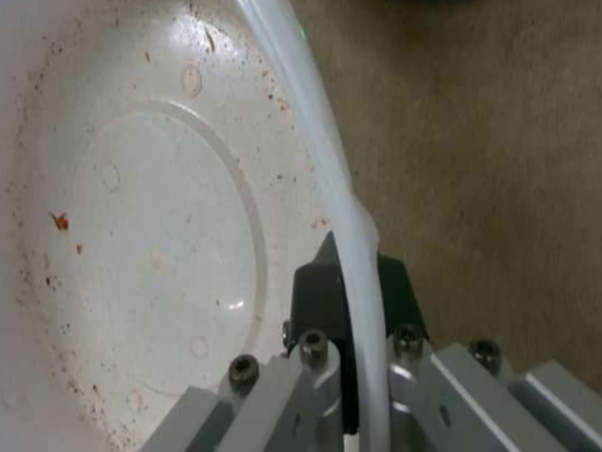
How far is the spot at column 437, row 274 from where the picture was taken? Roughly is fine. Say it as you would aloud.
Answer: twenty-nine inches
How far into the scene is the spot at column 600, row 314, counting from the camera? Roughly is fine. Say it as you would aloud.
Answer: twenty-five inches
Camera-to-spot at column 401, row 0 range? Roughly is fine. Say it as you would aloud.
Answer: twenty-seven inches
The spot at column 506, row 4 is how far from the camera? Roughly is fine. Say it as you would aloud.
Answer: twenty-five inches
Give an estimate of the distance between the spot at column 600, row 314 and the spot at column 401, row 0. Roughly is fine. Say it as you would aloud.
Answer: twenty-two inches
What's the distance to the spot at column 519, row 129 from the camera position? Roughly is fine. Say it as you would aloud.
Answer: twenty-five inches
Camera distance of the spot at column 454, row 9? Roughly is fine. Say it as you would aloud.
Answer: twenty-six inches
